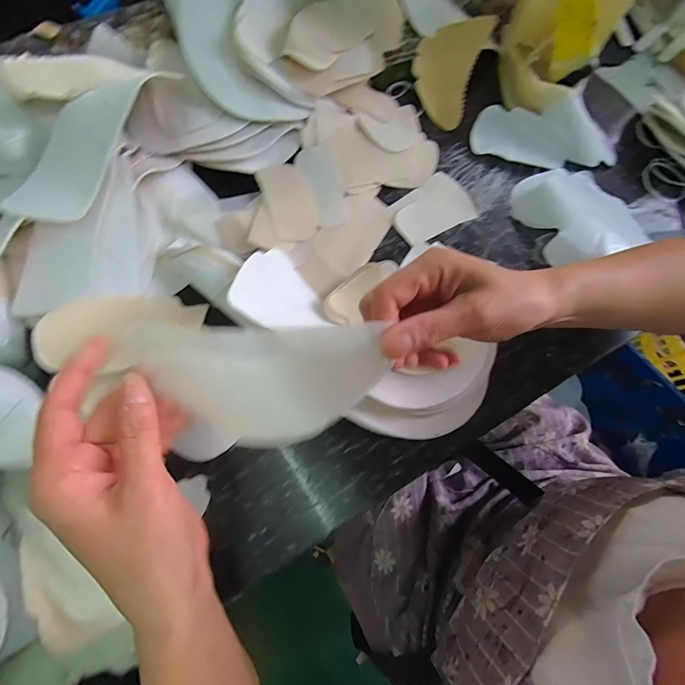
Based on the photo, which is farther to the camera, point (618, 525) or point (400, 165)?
point (400, 165)

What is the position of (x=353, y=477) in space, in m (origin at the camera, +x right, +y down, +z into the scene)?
(0.009, 0.116, 0.303)

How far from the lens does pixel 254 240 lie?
0.343 meters

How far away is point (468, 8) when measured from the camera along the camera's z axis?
48.8 centimetres

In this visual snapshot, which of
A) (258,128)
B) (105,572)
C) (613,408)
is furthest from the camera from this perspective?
(613,408)

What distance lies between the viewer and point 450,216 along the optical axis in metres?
0.390

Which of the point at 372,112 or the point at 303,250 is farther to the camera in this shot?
the point at 372,112

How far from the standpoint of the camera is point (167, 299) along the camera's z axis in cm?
32.7

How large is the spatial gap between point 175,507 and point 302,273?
23.3 cm

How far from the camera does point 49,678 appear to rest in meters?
0.259

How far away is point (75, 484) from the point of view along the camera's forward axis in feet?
0.530

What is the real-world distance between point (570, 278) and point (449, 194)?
21.0 centimetres

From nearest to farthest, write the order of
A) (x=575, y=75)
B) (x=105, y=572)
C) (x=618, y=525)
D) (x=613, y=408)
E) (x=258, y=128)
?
(x=105, y=572) < (x=618, y=525) < (x=258, y=128) < (x=575, y=75) < (x=613, y=408)

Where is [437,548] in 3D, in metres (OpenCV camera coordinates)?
(0.105, 0.227, 0.387)

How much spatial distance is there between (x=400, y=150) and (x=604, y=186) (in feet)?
0.817

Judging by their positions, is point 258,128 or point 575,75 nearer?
point 258,128

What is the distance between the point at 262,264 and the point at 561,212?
0.322 m

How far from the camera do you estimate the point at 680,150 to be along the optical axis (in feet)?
1.373

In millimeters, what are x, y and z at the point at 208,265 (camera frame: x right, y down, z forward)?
(-123, -71, 322)

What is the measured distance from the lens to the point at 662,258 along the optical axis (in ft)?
0.864

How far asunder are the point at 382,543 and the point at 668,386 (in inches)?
25.04

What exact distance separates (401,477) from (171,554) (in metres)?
0.196

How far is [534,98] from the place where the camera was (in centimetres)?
41.6
